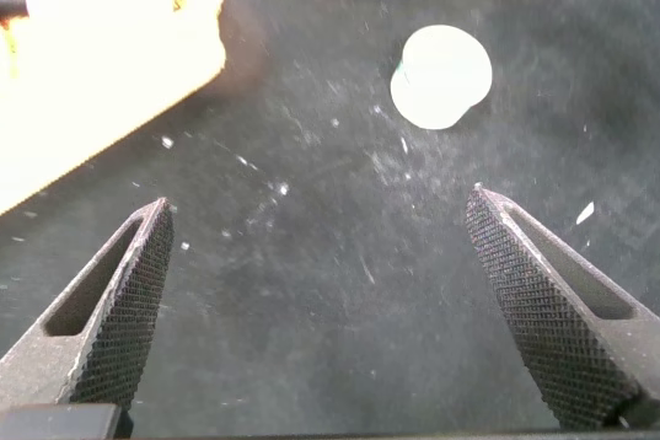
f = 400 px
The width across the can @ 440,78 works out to 6cm.
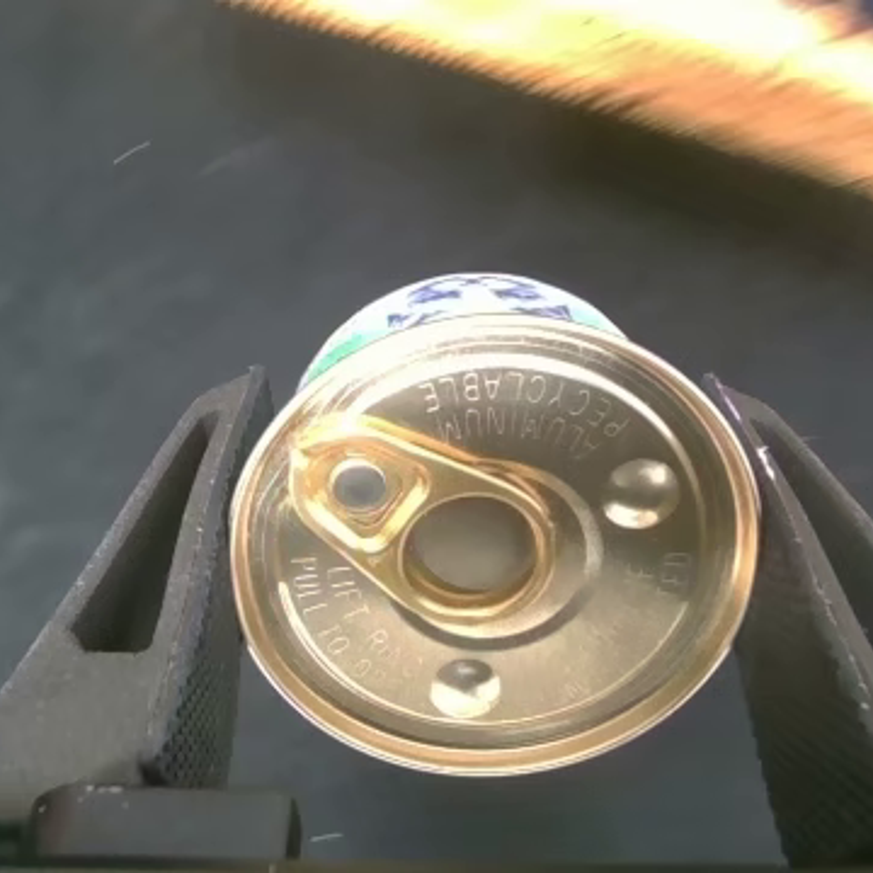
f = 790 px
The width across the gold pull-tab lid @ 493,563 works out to 6cm.
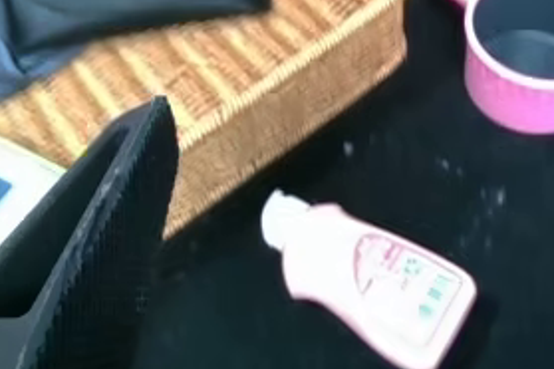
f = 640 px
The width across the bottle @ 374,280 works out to 5cm.
